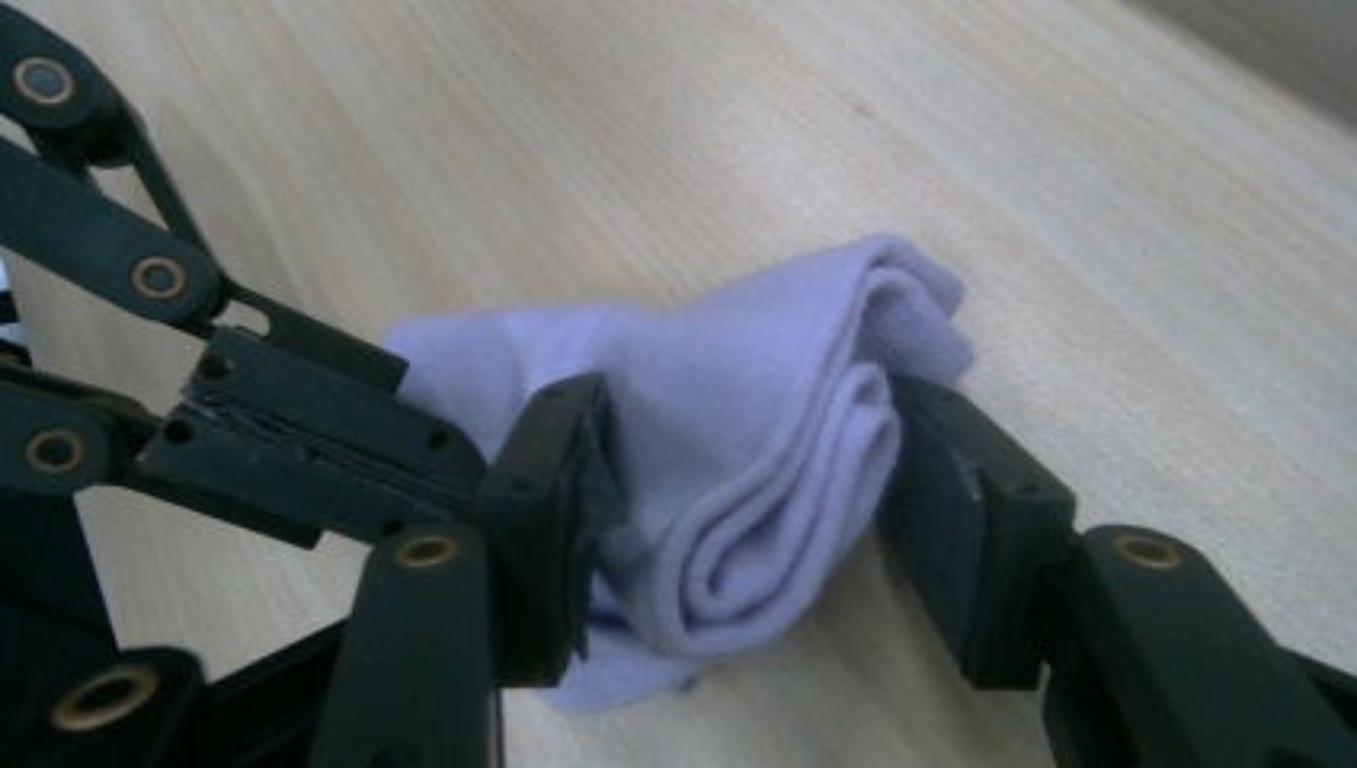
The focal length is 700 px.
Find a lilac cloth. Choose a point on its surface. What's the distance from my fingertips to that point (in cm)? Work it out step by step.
Where the fingertips would meet: at (731, 437), depth ~ 11.2 cm
Lilac cloth: at (756, 424), depth ~ 7.6 cm
Ahead = object depth - fingertip depth = 7.6 - 11.2 = -3.6 cm
Right of the fingertips ~ 0.0 cm
Down from the fingertips ~ -0.4 cm
Distance = sqrt(ahead**2 + right**2 + down**2) = sqrt((-3.6)**2 + 0.0**2 + (-0.4)**2) = 3.6 cm
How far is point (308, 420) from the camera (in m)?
0.09
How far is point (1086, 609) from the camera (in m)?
0.06
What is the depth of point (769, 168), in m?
0.13
